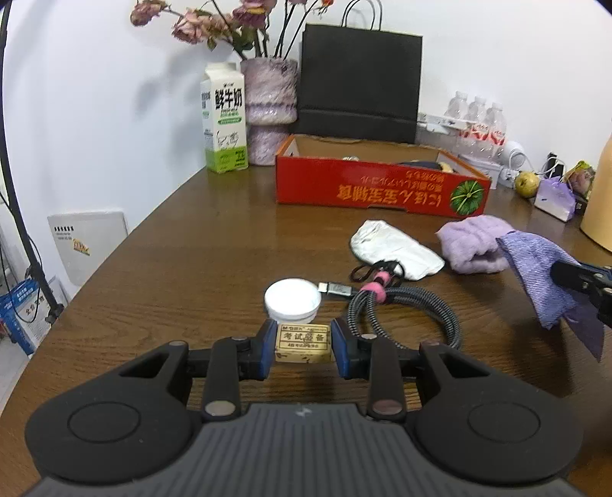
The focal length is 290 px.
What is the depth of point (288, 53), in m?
0.560
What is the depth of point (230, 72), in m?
0.473
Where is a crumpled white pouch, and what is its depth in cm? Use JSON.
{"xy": [394, 249], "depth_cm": 27.9}
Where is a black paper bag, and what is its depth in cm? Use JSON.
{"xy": [360, 80], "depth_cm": 49.9}
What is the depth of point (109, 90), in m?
0.569
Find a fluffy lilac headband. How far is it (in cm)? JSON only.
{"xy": [474, 245], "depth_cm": 24.0}
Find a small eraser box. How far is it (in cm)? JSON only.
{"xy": [303, 343], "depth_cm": 13.6}
